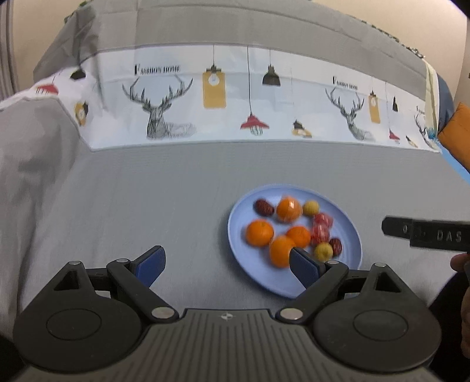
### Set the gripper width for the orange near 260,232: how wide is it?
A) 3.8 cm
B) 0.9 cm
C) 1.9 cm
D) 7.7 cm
A

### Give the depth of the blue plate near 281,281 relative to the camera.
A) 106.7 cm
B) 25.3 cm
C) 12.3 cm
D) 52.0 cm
B

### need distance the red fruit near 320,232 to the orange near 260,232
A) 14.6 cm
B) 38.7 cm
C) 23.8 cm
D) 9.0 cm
D

